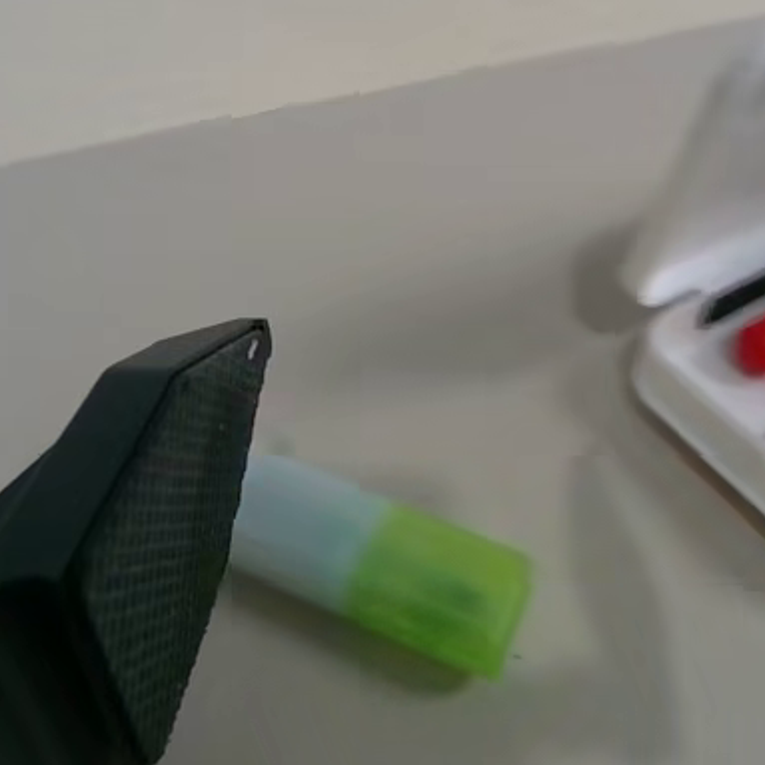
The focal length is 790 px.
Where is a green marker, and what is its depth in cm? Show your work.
Pixel: (378, 558)
Edge pixels: (352, 622), (399, 506)
Apparent span = √((399 − 352)² + (622 − 506)²) = 125 px
Real span ≈ 2.3 cm
Depth = focal length × real span / apparent span = 790 × 2.3 / 125 = 14.5 cm
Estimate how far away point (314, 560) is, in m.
0.150
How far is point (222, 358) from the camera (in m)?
0.086
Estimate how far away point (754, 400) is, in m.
0.196
